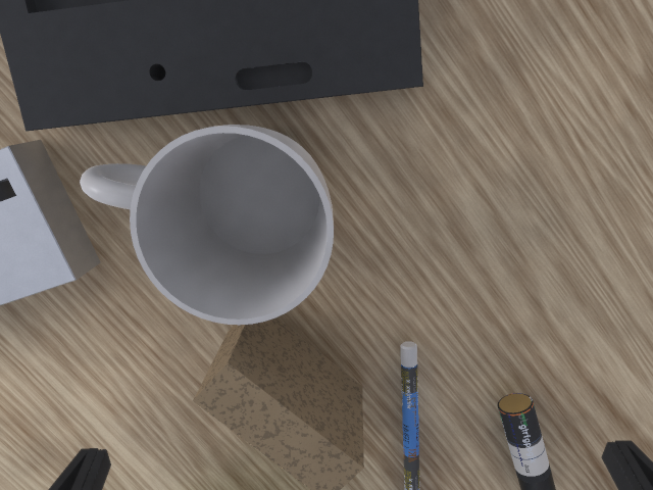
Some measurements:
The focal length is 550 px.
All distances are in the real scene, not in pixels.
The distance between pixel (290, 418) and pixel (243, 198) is 0.107 m.
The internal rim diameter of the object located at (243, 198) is 0.074 m.
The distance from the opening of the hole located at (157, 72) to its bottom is 0.013 m.
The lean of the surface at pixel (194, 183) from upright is 9 deg.
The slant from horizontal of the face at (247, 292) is 85 deg.
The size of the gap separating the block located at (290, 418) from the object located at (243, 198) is 0.019 m.
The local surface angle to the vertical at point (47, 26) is 90 deg.
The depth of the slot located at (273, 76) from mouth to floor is 0.004 m.
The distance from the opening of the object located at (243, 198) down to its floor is 0.064 m.
